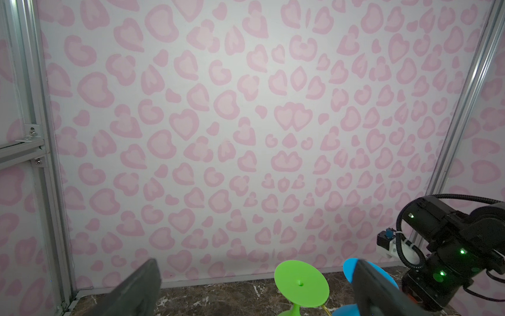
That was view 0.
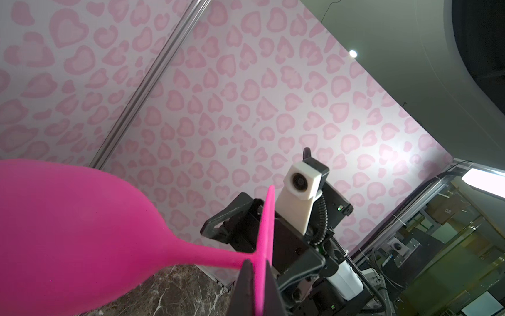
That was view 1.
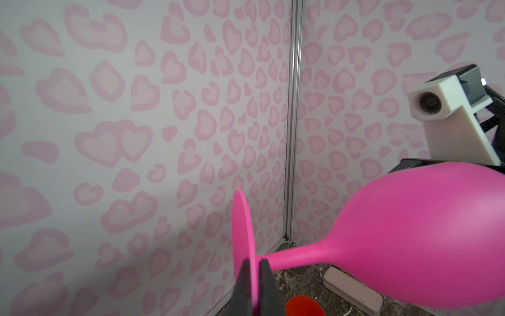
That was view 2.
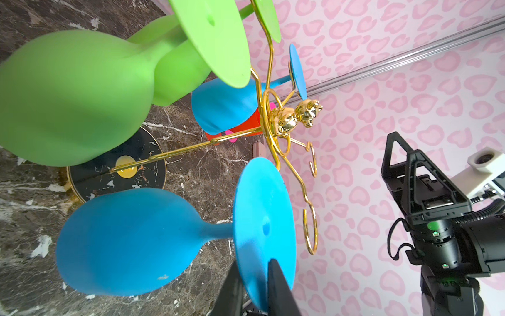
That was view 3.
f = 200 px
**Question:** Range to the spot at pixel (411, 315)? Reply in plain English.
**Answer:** It's 63.0 cm away.

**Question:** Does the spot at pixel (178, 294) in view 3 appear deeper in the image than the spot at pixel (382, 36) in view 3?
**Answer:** nope

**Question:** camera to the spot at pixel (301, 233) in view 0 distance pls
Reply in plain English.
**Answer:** Roughly 68.8 cm from the viewpoint.

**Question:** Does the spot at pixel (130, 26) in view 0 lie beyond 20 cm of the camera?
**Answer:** yep

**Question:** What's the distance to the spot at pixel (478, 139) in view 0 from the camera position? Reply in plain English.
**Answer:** It's roughly 64.6 cm from the lens.

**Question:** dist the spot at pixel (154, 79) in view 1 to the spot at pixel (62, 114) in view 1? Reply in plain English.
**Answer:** Looks like 28.5 cm.

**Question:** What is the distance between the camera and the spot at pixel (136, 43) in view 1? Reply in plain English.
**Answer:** The spot at pixel (136, 43) in view 1 sits about 56.5 cm away.

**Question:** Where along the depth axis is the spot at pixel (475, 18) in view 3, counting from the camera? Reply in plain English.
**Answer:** 63.5 cm from the camera.

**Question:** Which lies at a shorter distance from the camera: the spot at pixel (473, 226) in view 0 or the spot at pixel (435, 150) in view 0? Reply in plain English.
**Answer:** Should be the spot at pixel (473, 226) in view 0.

